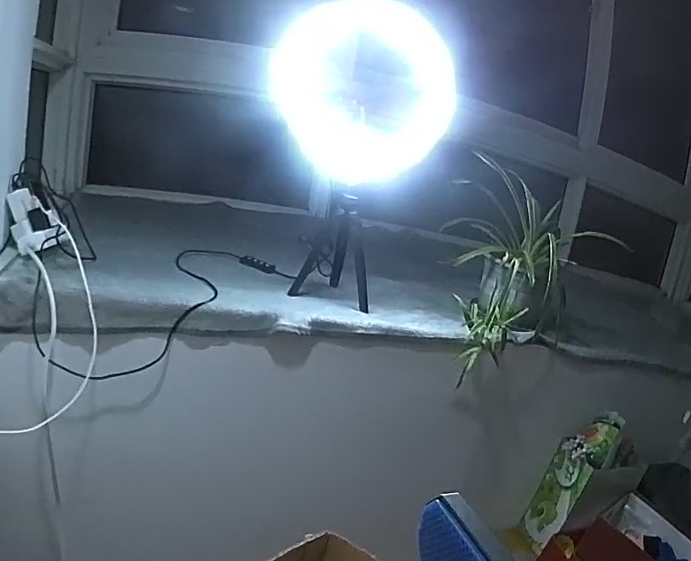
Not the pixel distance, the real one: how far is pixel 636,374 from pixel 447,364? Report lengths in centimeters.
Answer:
About 49.4 centimeters.
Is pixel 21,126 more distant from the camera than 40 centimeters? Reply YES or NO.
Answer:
YES
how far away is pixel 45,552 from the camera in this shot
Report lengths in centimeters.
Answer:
Looks like 79.7 centimeters.
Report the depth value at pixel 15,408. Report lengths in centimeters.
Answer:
I'd say 70.3 centimeters.
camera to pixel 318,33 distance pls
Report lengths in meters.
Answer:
The camera is 0.722 meters from pixel 318,33.
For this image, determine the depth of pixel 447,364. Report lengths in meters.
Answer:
Roughly 0.891 meters from the viewpoint.
